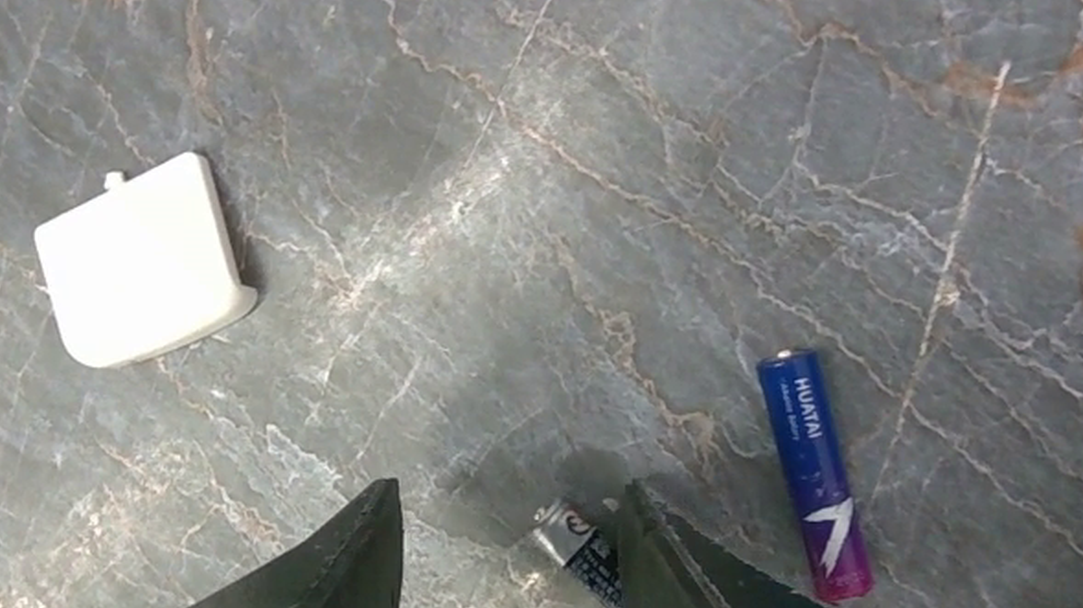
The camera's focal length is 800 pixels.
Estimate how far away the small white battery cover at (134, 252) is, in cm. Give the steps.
Actual span ≈ 4.1 cm
Edges: (106, 175), (170, 347)
Apparent span = √((170 - 106)² + (347 - 175)²) = 184 px
Distance = focal length × actual span / apparent span = 800 × 4.1 / 184 = 17.8 cm
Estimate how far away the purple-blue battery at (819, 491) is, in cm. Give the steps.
Actual span ≈ 4.4 cm
Edges: (785, 351), (845, 599)
Apparent span = √((845 - 785)² + (599 - 351)²) = 255 px
Distance = focal length × actual span / apparent span = 800 × 4.4 / 255 = 13.8 cm
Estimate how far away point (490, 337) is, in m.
0.155
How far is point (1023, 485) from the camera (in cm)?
13.2
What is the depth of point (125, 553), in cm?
19.5
